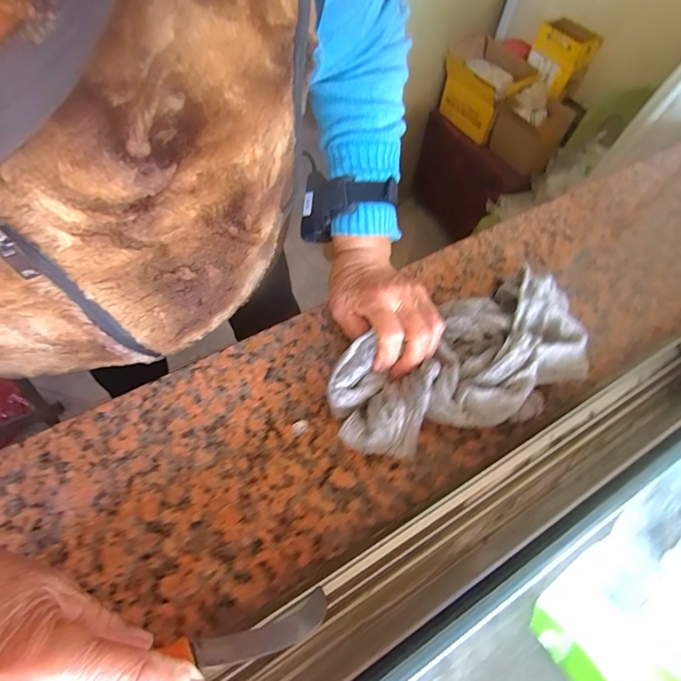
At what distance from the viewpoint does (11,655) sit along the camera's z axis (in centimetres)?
15.0

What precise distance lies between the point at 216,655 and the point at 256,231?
244 millimetres

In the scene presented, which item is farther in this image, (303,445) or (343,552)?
(303,445)

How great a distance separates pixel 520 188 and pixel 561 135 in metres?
0.153

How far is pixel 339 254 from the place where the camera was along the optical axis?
38.3cm

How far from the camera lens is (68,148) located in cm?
15.1

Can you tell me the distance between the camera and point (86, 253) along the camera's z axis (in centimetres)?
18.8

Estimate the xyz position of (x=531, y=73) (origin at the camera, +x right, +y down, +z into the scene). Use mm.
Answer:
(522, -731, 1063)

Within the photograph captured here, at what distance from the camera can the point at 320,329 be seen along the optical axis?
390mm

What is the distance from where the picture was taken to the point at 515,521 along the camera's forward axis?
295 millimetres

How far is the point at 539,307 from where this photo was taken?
0.348 meters

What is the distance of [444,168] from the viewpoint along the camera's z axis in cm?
130.2

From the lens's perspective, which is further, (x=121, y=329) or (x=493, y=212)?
(x=493, y=212)

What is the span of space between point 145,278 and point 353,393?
176 mm

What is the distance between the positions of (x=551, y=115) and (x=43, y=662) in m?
1.306

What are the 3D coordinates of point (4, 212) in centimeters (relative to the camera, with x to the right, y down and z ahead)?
(-13.0, -4.9, 15.0)

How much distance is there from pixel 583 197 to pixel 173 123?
0.495m

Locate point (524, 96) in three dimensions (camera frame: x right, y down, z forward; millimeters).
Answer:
(499, -659, 1052)

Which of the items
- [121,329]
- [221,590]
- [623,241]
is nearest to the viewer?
[121,329]

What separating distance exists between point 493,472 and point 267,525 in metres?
0.184

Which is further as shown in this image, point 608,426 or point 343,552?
point 608,426

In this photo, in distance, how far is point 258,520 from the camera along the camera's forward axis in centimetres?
30.6

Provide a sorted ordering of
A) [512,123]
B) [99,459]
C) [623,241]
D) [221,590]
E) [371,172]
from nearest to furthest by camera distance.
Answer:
[221,590], [99,459], [371,172], [623,241], [512,123]
